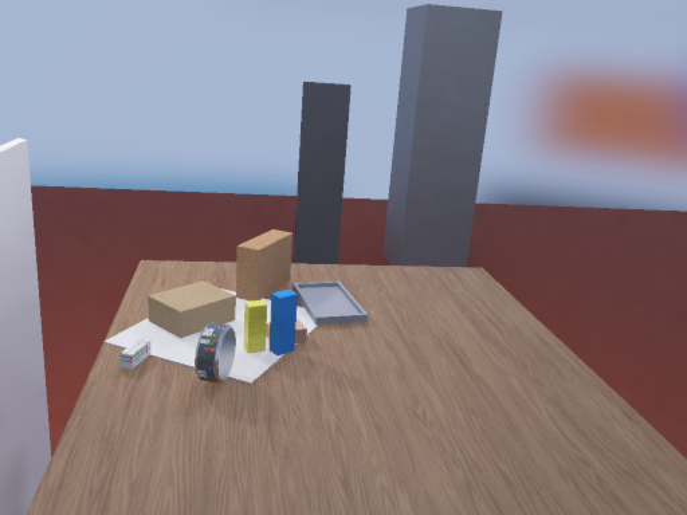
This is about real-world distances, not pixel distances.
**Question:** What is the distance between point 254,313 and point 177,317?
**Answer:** ~14.1 cm.

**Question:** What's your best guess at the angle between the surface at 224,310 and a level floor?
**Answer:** ~90 deg.

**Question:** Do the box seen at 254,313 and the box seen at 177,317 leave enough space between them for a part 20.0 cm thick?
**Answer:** No.

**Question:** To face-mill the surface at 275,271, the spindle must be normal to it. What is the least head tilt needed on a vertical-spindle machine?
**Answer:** ~90 deg.

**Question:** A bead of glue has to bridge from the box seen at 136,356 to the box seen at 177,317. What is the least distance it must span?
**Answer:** ~6.9 cm.

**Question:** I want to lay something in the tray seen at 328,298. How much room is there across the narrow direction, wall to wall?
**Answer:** ~8.8 cm.

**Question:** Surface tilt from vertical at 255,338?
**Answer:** ~0 deg.

